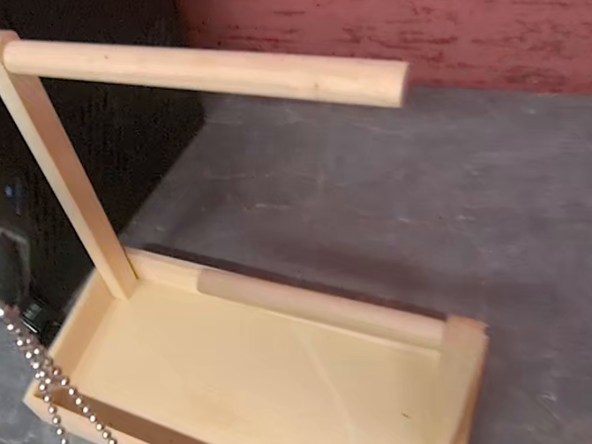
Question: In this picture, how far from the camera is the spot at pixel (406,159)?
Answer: The depth is 58.3 cm.

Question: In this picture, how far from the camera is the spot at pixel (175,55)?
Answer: The depth is 29.9 cm.

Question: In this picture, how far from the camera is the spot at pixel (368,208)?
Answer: The depth is 55.2 cm.

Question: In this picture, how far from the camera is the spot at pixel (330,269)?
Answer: The depth is 51.7 cm.

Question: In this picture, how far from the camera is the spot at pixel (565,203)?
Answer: The depth is 53.8 cm.

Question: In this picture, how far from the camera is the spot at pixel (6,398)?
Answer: The depth is 45.8 cm.

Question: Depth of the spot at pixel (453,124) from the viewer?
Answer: Looks like 60.4 cm.

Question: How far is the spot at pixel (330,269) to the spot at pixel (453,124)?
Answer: Straight line: 18.3 cm.

